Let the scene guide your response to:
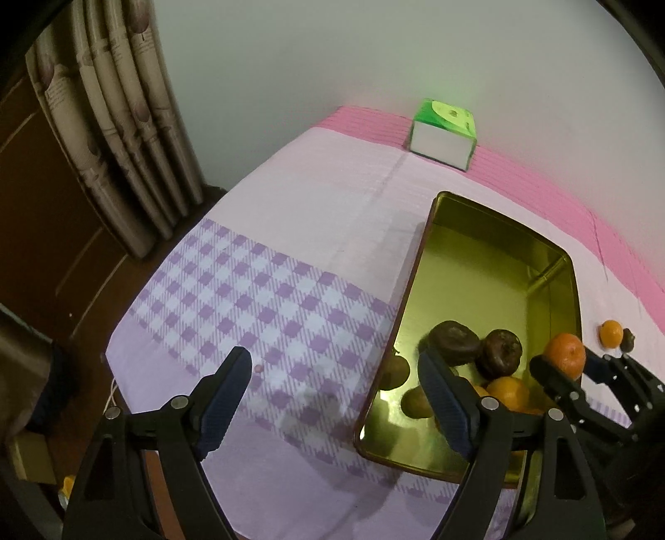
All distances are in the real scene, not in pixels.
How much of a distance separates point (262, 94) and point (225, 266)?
1.713ft

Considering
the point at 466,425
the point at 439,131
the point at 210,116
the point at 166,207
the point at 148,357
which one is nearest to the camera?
the point at 466,425

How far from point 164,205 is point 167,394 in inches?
35.46

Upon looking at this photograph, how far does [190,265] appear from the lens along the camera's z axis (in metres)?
0.230

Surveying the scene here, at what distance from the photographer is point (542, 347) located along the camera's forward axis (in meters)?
0.186

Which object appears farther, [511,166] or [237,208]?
[511,166]

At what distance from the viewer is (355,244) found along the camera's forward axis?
0.798 feet

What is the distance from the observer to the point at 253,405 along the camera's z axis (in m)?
0.169

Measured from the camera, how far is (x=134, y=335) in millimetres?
190

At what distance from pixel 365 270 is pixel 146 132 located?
871mm

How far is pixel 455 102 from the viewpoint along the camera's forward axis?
333 mm

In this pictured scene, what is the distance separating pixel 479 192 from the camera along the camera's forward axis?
0.299 m

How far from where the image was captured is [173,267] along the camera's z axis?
229 mm

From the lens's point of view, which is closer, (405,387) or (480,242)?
(405,387)

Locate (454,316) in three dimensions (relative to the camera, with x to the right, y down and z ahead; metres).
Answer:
(0.106, 0.031, 0.206)

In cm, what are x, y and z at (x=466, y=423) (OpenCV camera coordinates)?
(4.2, 4.5, 6.3)

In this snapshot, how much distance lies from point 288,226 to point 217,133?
67.6 centimetres
